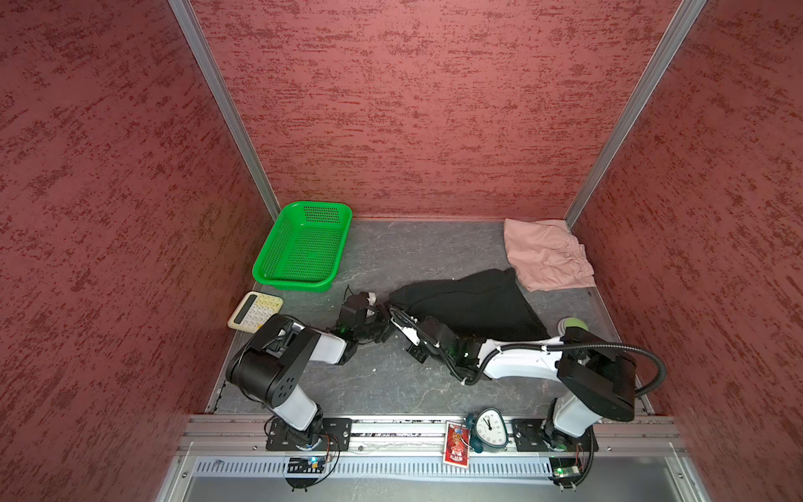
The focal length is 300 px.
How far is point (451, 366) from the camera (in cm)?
63.7
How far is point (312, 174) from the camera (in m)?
1.098
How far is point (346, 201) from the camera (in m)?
1.200
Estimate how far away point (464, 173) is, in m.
1.085
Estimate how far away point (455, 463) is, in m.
0.701
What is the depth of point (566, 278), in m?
1.011
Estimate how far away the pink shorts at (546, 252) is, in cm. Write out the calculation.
True span ~ 28.9 cm
Opposite edges: (506, 256), (586, 249)
Span in pixels = sqrt((586 - 506)**2 + (256 - 249)**2) = 80 px
Distance from the camera = focal length * true span / span in pixels = 300 * 28.9 / 80 = 108.4 cm
